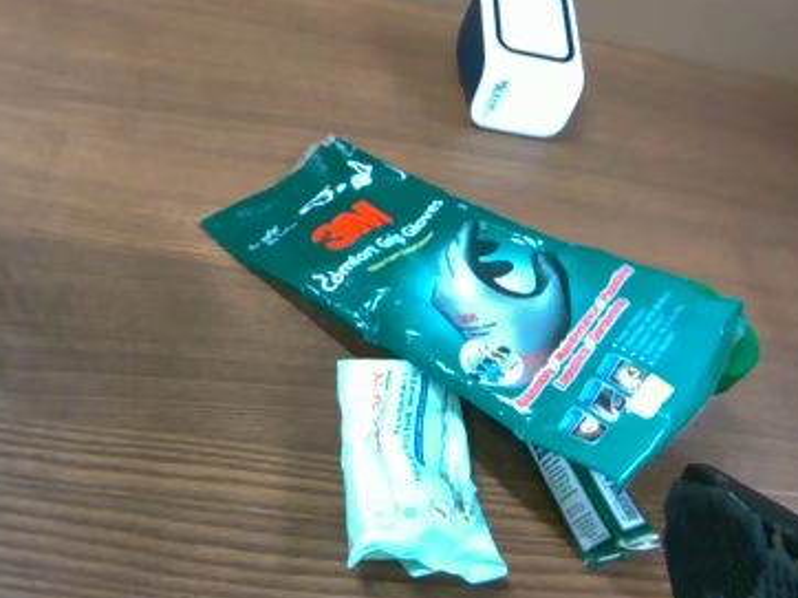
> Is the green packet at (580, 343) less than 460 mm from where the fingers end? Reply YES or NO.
YES
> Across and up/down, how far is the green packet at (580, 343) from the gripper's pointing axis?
142 mm right, then 130 mm down
